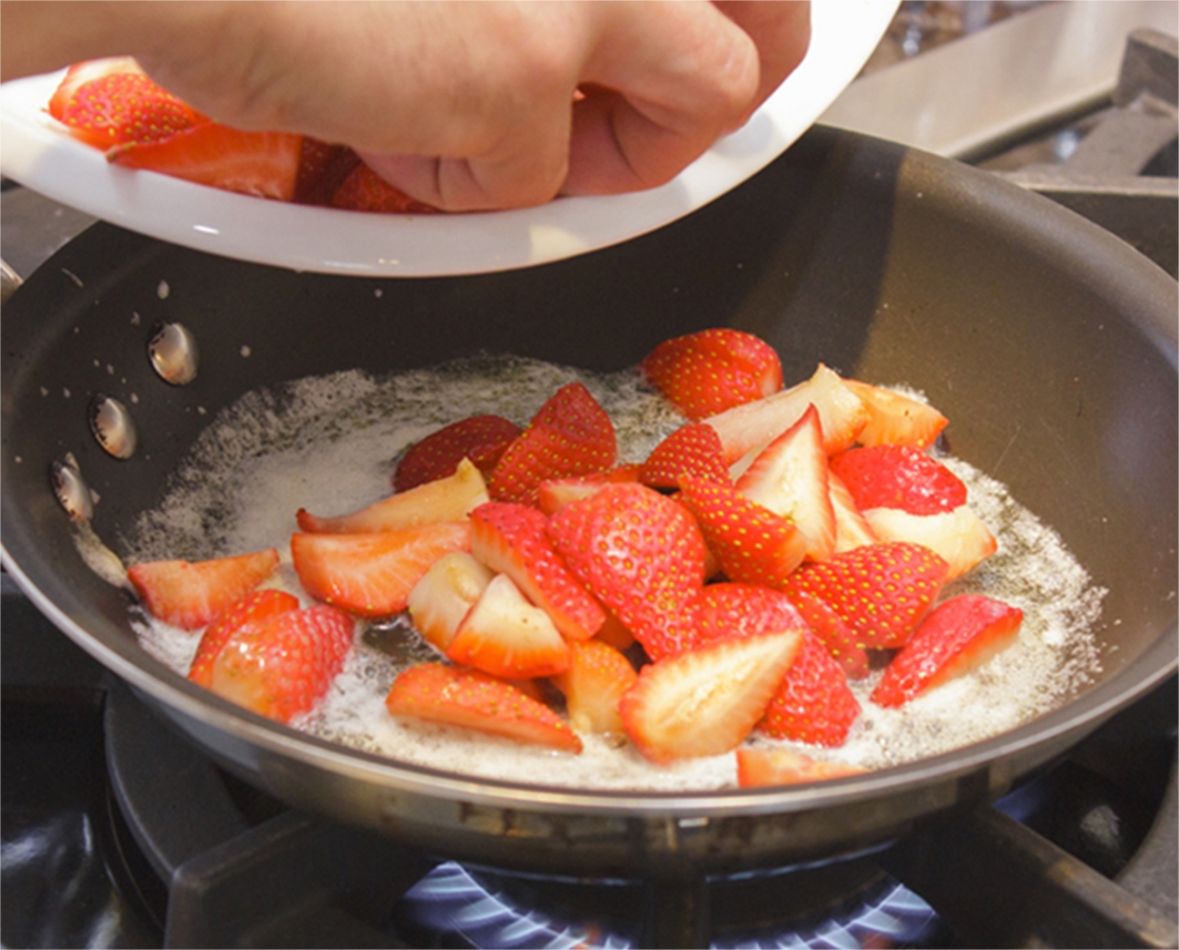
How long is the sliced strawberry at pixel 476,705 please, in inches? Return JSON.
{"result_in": 1.5}
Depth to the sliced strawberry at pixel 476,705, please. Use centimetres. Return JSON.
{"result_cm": 35.3}
